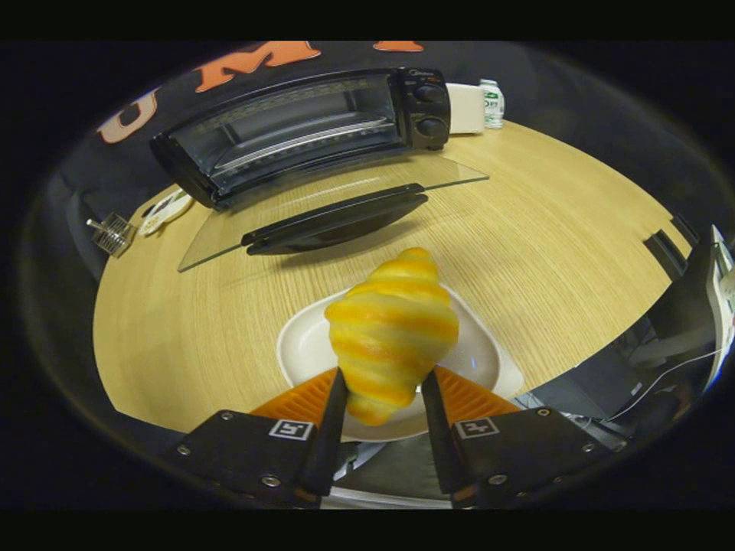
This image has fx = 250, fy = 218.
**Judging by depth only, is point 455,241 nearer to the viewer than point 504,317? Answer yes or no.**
no

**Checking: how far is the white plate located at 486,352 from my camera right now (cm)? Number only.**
15.8

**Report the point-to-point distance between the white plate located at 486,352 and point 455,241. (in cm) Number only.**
11.5

